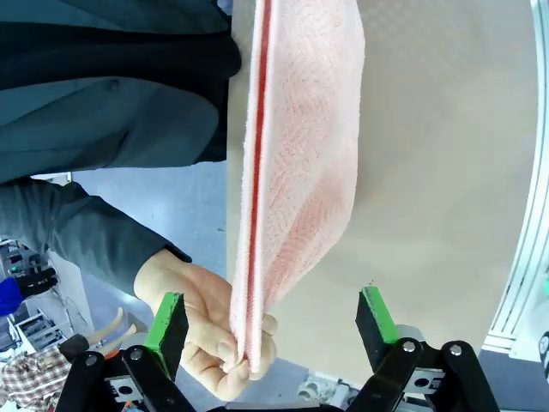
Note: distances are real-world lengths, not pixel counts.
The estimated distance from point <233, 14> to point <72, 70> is three hundred seventy-three millimetres.
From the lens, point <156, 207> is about two thousand eighty-one millimetres away.
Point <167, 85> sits four hundred seventy-seven millimetres from the camera.
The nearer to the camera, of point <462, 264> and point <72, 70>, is point <72, 70>.
